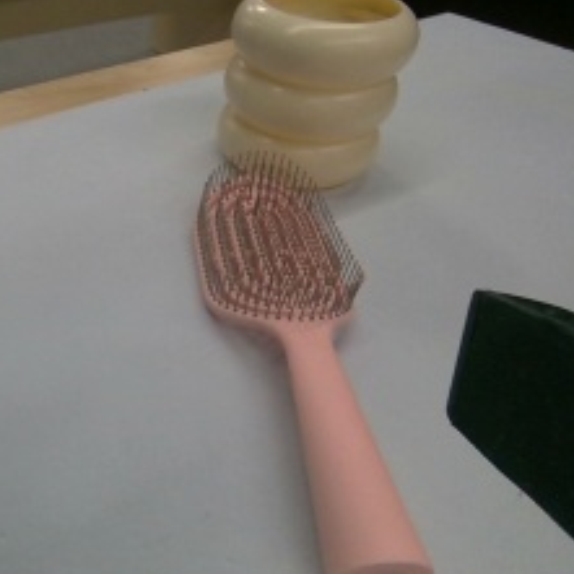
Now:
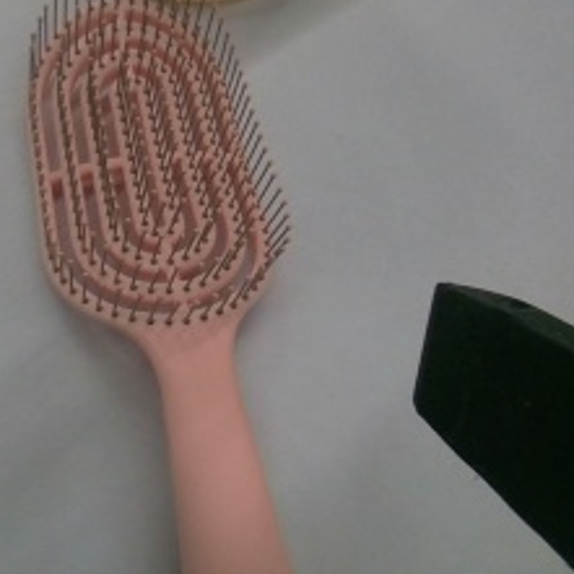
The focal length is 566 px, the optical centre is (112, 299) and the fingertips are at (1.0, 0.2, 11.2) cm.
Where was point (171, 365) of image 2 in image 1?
[292, 338]
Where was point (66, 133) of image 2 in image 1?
[220, 237]
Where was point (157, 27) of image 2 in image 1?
[276, 192]
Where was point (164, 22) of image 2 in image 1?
[281, 190]
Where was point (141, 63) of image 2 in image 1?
[266, 207]
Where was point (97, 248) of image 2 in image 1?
[239, 287]
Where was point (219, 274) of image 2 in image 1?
[318, 303]
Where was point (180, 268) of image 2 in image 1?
[293, 300]
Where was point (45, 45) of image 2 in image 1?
[209, 193]
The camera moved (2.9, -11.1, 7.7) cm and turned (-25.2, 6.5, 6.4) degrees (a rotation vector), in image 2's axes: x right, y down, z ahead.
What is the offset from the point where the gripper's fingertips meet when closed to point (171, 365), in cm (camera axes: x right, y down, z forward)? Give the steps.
Same point in image 1: (292, 338)
Lens distortion: small
Without the rotation = (292, 338) rotated by (25.2, -6.5, -6.4) degrees = (222, 63)
Parallax in y = 63 − 365 = -302 px
Pixels from centre = 63 − 299 = -236 px
Depth = (focal length × move down − pixels from centre × move ahead) ÷ parallax = (566 × (-11.1) − (-236) × 7.7) ÷ (-302) = (-6282.6 − (-1817.2)) ÷ (-302) = -4465.4 ÷ (-302) = 14.8 cm
Right of the camera = (x − centre x) × depth ÷ focal length = (171 − 112) × 14.8 ÷ 566 = 1.5 cm
Down from the camera = (y − centre y) × depth ÷ focal length = (365 − 299) × 14.8 ÷ 566 = 1.7 cm
From the fingertips = (right, down, depth) − fingertips = (1.5, 1.7, 14.8) − (1.0, 0.2, 11.2) = (0.5, 1.5, 3.6) cm
Between the fingers? no
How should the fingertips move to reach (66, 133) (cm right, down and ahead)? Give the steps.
Same point in image 1: (220, 237)
Lens distortion: small
Without the rotation = (220, 237) rotated by (25.2, -6.5, -6.4) degrees = (142, -54)
Parallax in y = -54 − 133 = -187 px
Pixels from centre = -54 − 299 = -353 px
Depth = (focal length × move down − pixels from centre × move ahead) ÷ parallax = (566 × (-11.1) − (-353) × 7.7) ÷ (-187) = (-6282.6 − (-2718.1)) ÷ (-187) = -3564.5 ÷ (-187) = 19.1 cm
Right of the camera = (x − centre x) × depth ÷ focal length = (66 − 112) × 19.1 ÷ 566 = -1.6 cm
Down from the camera = (y − centre y) × depth ÷ focal length = (133 − 299) × 19.1 ÷ 566 = -5.6 cm
From the fingertips = (right, down, depth) − fingertips = (-1.6, -5.6, 19.1) − (1.0, 0.2, 11.2) = (-2.6, -5.8, 7.9) cm
Between the fingers? no
